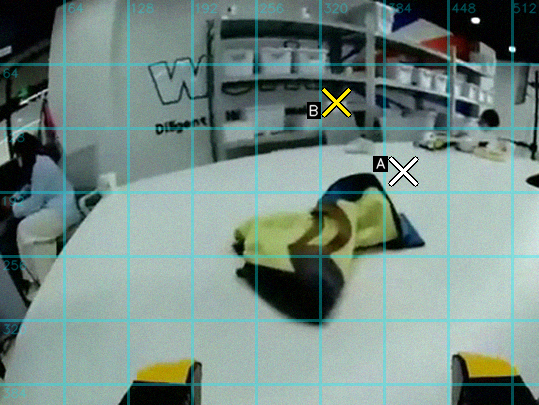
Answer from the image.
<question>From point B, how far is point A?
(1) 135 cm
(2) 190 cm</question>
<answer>(2) 190 cm</answer>
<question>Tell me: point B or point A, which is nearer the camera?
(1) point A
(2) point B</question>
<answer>(1) point A</answer>
